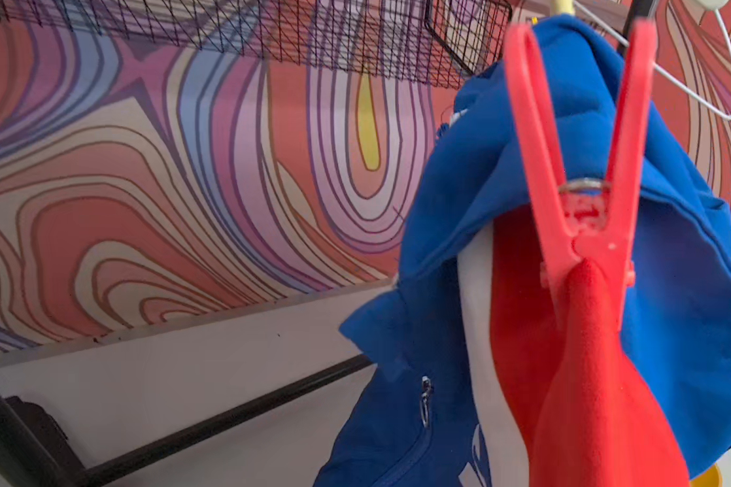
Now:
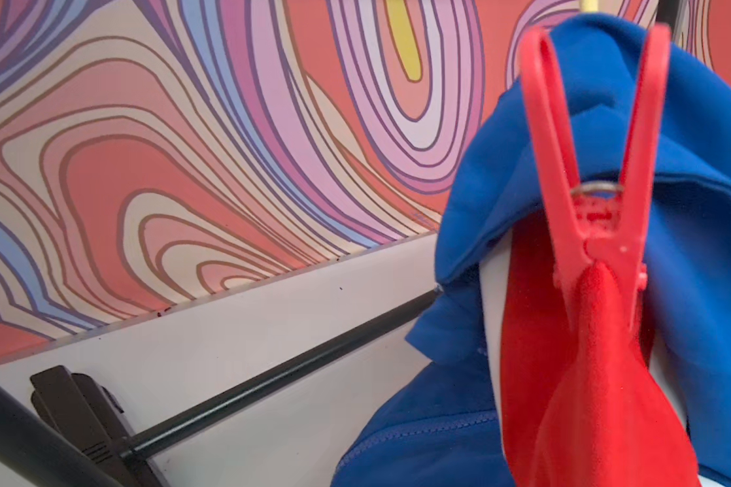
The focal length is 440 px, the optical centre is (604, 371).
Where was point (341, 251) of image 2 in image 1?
[279, 295]
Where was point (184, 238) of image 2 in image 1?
[134, 278]
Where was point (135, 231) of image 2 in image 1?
[90, 270]
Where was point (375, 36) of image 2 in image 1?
[343, 137]
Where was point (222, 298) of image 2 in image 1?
[163, 330]
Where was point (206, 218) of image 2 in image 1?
[161, 263]
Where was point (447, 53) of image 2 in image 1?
[404, 152]
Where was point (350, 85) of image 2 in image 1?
[314, 170]
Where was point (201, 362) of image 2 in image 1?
[143, 396]
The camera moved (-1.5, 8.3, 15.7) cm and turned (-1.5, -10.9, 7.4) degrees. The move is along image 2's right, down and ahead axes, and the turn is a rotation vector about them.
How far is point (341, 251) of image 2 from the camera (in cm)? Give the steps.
In image 1: (279, 295)
Lens distortion: small, but non-square pixels can throw off triangulation
Depth by eye ≈ 60.8 cm
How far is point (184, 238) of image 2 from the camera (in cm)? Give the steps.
In image 1: (134, 278)
Lens distortion: small, but non-square pixels can throw off triangulation
Depth by eye ≈ 48.2 cm
